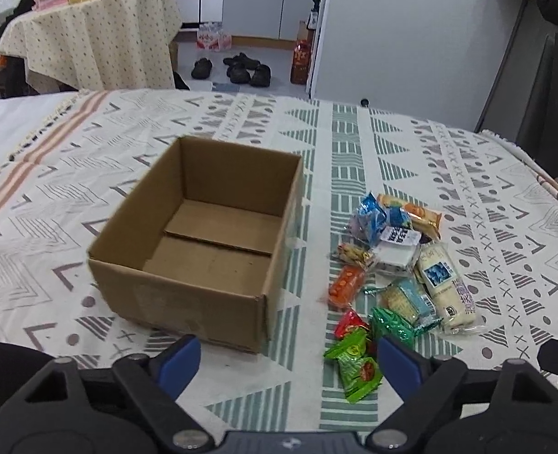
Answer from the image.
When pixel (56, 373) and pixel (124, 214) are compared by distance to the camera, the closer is pixel (56, 373).
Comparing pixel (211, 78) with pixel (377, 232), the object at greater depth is pixel (211, 78).
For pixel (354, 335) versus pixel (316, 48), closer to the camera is pixel (354, 335).
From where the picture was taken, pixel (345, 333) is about 0.304 metres away.
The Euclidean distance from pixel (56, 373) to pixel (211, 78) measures 2.107 metres.
